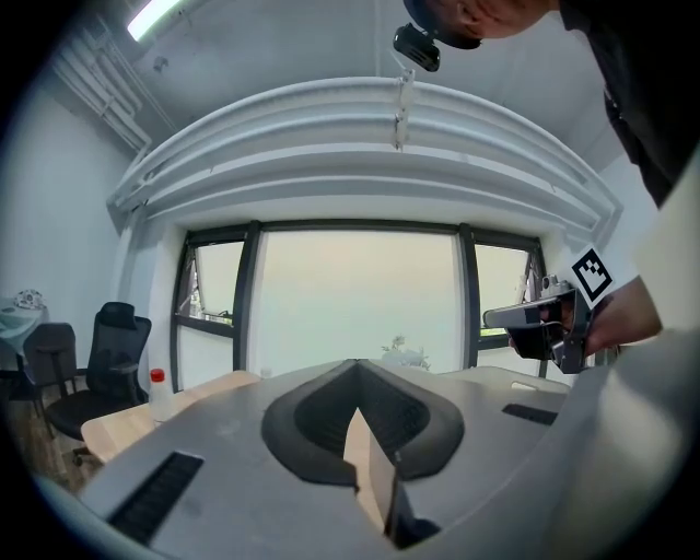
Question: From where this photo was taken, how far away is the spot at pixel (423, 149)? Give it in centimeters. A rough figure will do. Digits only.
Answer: 76

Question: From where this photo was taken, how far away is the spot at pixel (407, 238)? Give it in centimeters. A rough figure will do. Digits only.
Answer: 119

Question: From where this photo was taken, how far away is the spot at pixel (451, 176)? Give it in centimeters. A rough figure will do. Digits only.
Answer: 91

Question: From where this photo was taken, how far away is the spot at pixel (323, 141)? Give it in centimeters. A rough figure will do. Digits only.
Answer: 73

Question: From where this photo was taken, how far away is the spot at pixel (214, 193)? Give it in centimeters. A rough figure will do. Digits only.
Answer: 101

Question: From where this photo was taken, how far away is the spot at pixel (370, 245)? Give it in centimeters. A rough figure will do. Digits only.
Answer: 120

